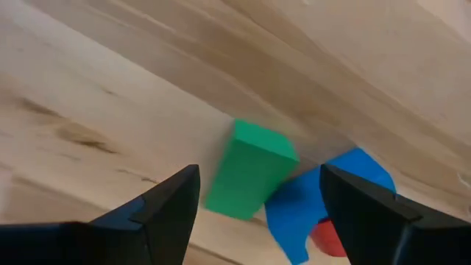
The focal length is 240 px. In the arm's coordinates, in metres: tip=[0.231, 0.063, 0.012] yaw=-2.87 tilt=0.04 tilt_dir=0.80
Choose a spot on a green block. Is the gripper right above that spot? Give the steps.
Green block: pixel (260, 159)
Spot straight below the gripper: (262, 163)
Error right in the picture: about 0.000 m
Error up in the picture: about 0.002 m
Picture right, in the arm's axes = (cos(yaw), sin(yaw)) = (cos(-2.87), sin(-2.87)) = (-0.963, -0.268)
Picture up, in the arm's axes = (-sin(yaw), cos(yaw)) = (0.268, -0.963)
Move = error right * picture right + error up * picture up = 0.000 * (-0.963, -0.268) + 0.002 * (0.268, -0.963) = (0.001, -0.002) m
New position = tip + move = (0.231, 0.063) + (0.001, -0.002) = (0.232, 0.061) m
Distance to move = sqrt(0.001^2 + (-0.002)^2) = 0.002 m
Lined up (within 0.02 m)? 0.002 < 0.02, so yes
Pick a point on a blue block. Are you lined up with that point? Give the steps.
Blue block: pixel (295, 207)
Spot straight below the gripper: (262, 163)
Error right in the picture: about 0.018 m
Error up in the picture: about -0.023 m
Picture right, in the arm's axes = (cos(yaw), sin(yaw)) = (cos(-2.87), sin(-2.87)) = (-0.963, -0.268)
Picture up, in the arm's axes = (-sin(yaw), cos(yaw)) = (0.268, -0.963)
Move = error right * picture right + error up * picture up = 0.018 * (-0.963, -0.268) + (-0.023) * (0.268, -0.963) = (-0.023, 0.017) m
New position = tip + move = (0.231, 0.063) + (-0.023, 0.017) = (0.208, 0.080) m
Distance to move = sqrt((-0.023)^2 + 0.017^2) = 0.029 m
Lined up (within 0.02 m)? 0.029 >= 0.02, so no
